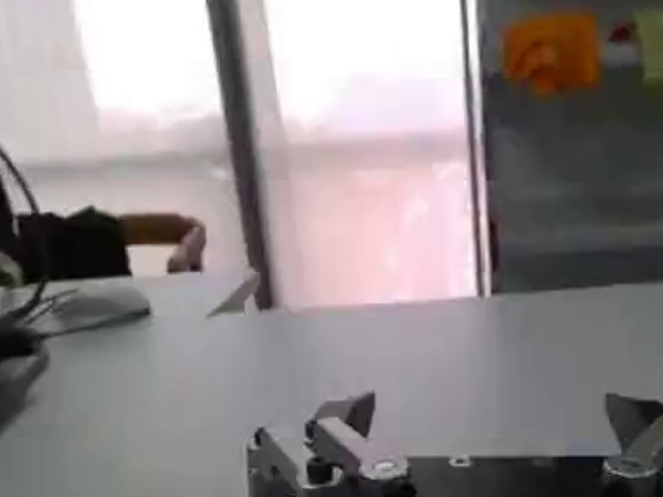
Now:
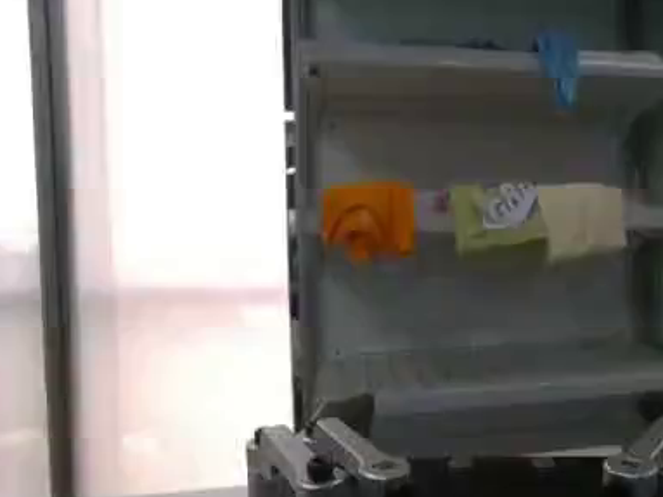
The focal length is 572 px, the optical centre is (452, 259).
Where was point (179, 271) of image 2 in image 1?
[346, 124]
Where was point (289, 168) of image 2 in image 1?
[479, 1]
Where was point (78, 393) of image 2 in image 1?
[270, 239]
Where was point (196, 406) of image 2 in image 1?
[370, 250]
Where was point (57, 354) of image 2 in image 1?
[250, 204]
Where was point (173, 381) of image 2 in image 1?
[349, 228]
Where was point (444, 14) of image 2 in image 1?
out of view
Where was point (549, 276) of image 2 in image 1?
out of view
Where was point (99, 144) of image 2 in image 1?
[263, 0]
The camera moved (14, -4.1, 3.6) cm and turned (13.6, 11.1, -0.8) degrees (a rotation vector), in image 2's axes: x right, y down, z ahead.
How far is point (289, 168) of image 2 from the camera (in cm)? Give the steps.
Same point in image 1: (479, 1)
Lens distortion: small
With the camera's turn undone = (479, 1) rotated by (-13.6, -11.1, 0.8) degrees = (372, 150)
Shift in x = 372 - 289 = 83 px
Pixels from centre = 372 - 452 = -80 px
Depth = (focal length · move right - pixels from centre · move ahead) / shift = (572 · 14 - (-80) · 3.6) / 83 = (8008 - (-288)) / 83 = 8296 / 83 = 100.0 cm
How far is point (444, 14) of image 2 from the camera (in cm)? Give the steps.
Same point in image 1: out of view, so can't triangulate
Depth by eye ≈ 159.9 cm
